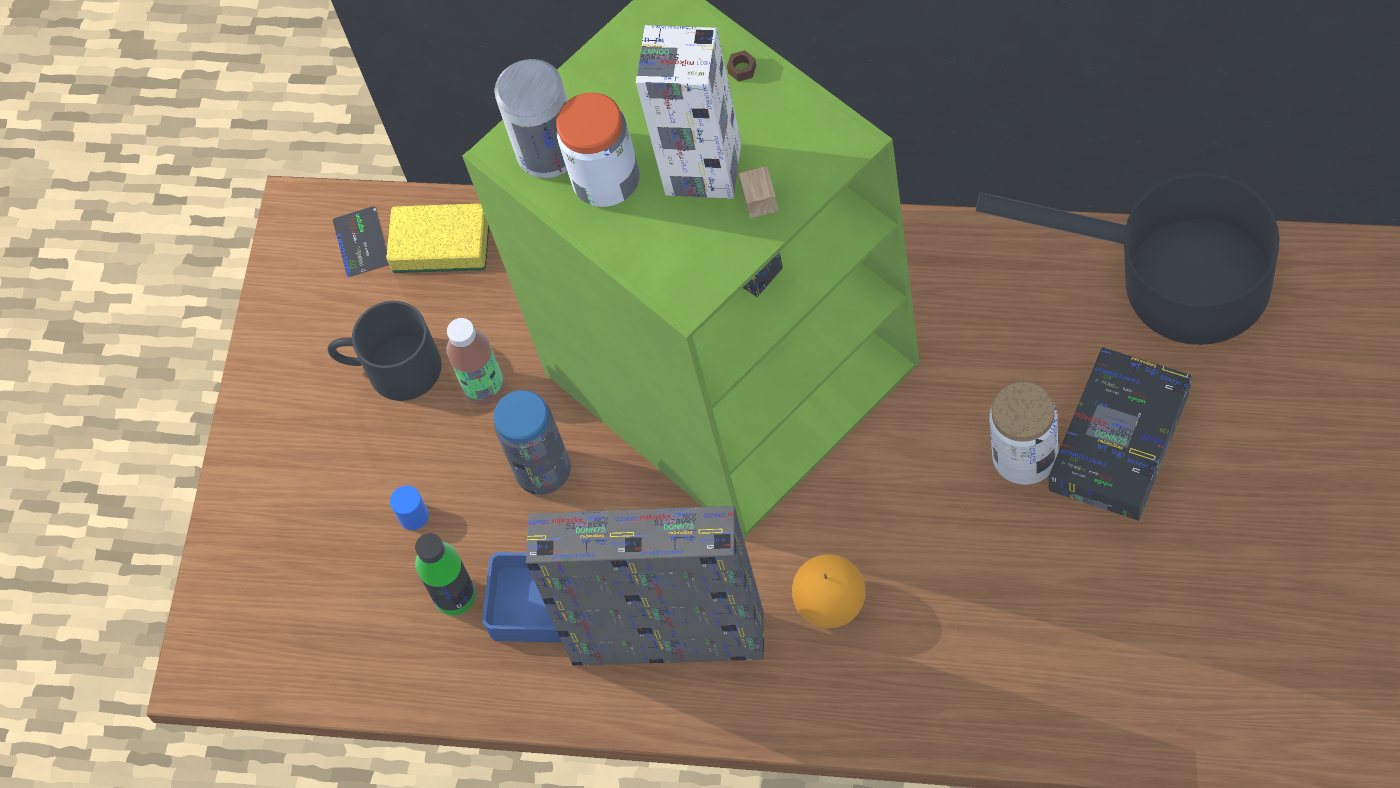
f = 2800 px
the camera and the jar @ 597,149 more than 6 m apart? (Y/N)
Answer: N.
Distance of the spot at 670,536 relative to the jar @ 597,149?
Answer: 0.41 m.
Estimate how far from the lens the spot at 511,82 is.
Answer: 2.70 m.
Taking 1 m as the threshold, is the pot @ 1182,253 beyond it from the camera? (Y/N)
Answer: Y.
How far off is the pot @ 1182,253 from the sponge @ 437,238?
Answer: 0.87 m.
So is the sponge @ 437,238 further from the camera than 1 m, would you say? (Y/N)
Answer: Y.
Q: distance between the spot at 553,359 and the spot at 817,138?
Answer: 0.52 m.
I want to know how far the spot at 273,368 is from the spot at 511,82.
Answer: 0.72 m.
